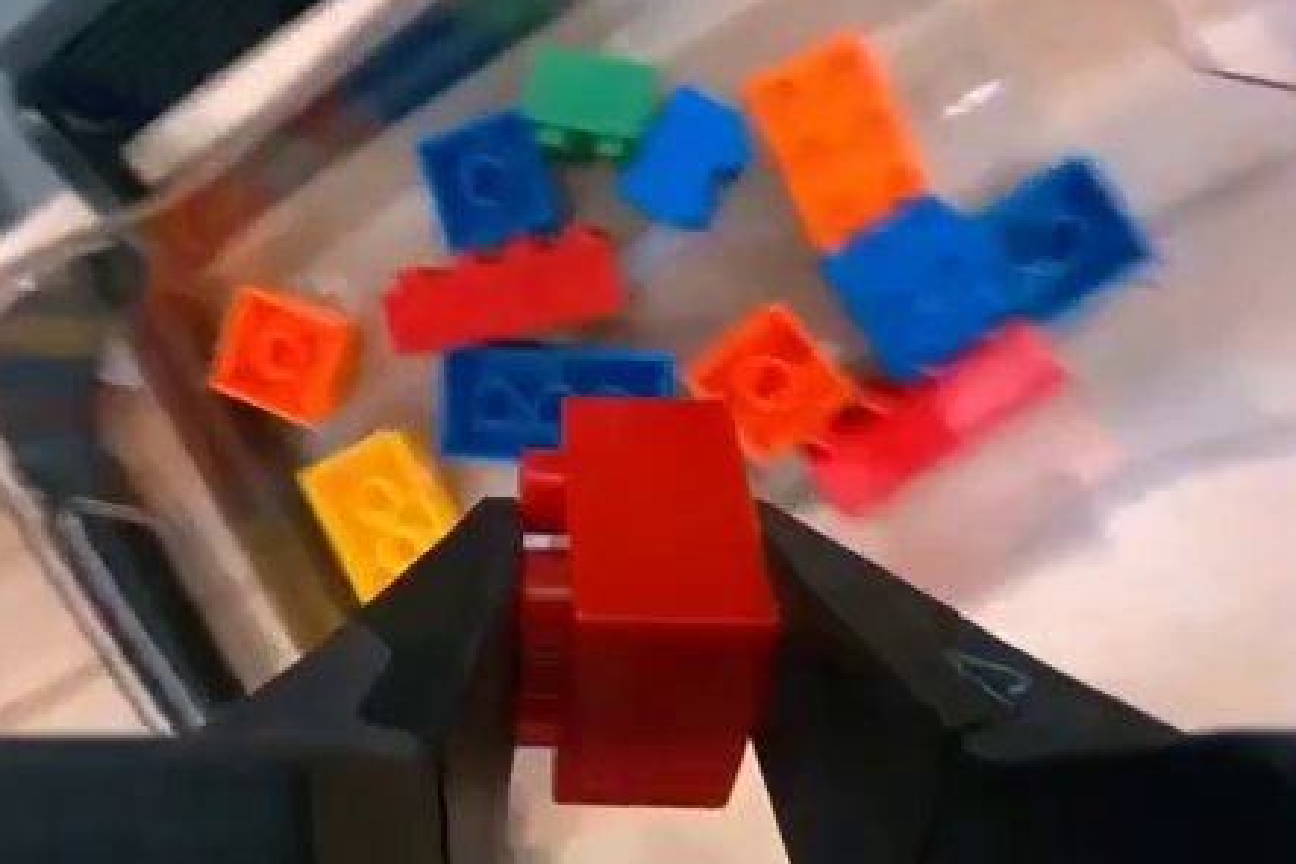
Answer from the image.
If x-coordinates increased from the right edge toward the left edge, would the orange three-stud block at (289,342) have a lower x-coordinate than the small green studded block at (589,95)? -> no
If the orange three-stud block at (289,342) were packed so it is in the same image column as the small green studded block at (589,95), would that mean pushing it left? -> no
